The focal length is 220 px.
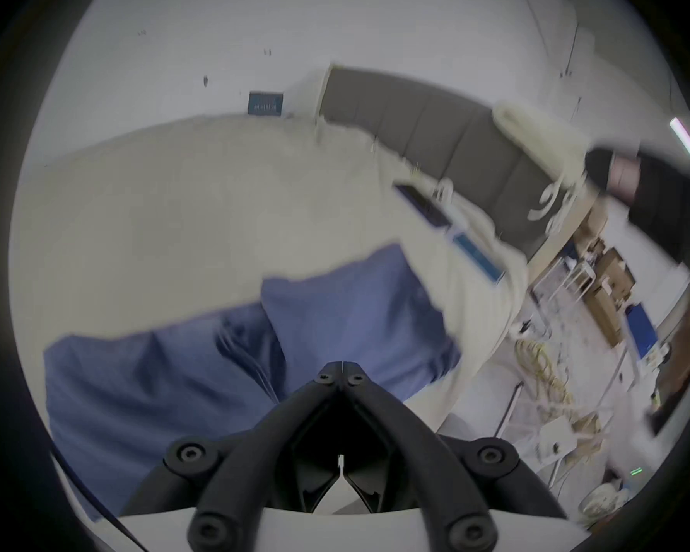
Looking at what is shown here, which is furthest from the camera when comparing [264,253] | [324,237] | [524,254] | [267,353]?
[524,254]

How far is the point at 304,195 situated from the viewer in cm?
35.4

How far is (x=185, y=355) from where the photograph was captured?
0.146 meters

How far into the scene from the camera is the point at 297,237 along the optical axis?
0.287 metres

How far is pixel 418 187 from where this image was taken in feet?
1.733

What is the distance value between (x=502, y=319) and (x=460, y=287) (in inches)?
4.26

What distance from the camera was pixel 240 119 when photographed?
65.9 centimetres

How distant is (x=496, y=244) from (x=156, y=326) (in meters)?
0.609

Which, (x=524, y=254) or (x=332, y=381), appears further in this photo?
(x=524, y=254)

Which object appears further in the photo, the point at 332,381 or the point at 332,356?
the point at 332,356

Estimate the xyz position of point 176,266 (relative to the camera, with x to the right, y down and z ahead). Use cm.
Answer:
(-18.8, -0.9, 19.8)

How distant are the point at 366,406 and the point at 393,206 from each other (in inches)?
16.20

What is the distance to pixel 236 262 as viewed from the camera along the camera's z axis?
0.230 m

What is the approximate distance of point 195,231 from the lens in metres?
0.236

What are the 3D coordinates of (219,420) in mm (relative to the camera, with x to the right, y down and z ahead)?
(-94, 111, 125)

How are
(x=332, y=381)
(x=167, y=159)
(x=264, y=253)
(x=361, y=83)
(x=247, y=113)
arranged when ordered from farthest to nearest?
1. (x=247, y=113)
2. (x=361, y=83)
3. (x=167, y=159)
4. (x=264, y=253)
5. (x=332, y=381)

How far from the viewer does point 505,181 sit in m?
0.397

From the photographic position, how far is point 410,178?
1.806 ft

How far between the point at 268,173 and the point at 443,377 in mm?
432

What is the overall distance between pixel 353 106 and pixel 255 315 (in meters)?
0.900

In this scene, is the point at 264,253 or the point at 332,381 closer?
the point at 332,381

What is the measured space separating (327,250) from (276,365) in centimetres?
16.6

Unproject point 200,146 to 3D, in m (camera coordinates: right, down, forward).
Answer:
(-0.357, -0.316, 0.398)
